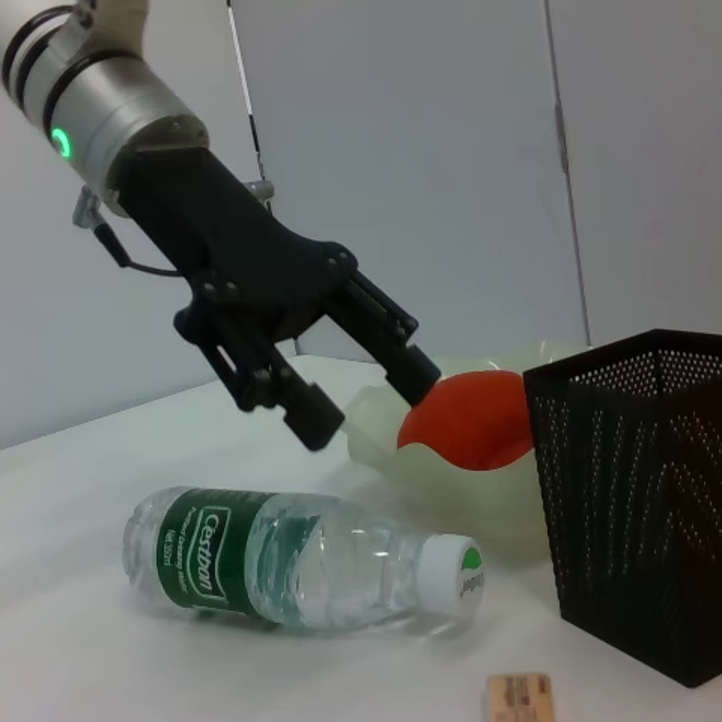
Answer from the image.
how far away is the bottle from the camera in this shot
~37.4 cm
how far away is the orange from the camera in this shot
~50.9 cm
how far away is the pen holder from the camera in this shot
~31.3 cm
